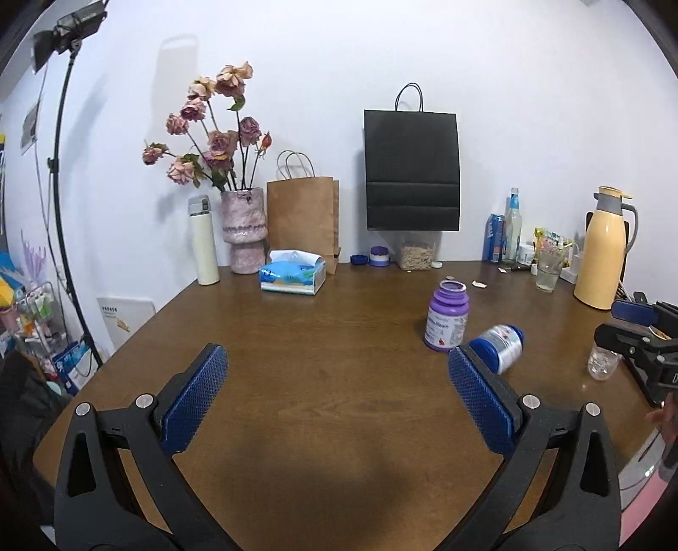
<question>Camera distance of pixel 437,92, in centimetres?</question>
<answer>Looks like 63.4 centimetres.</answer>
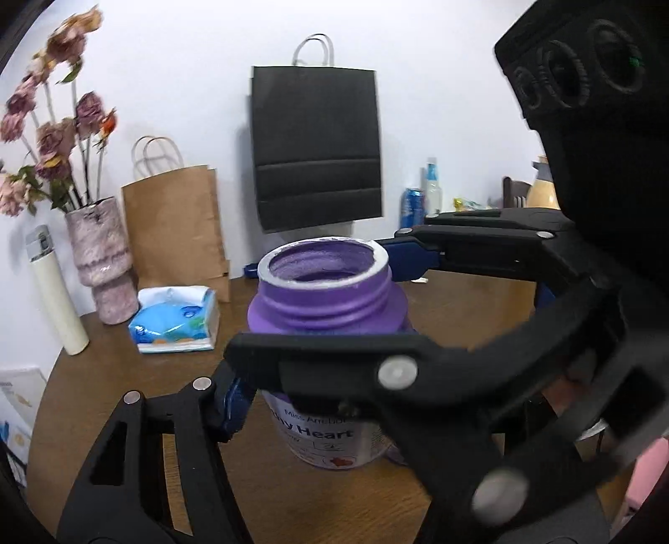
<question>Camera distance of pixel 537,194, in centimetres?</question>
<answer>Looks like 46.1 centimetres.</answer>
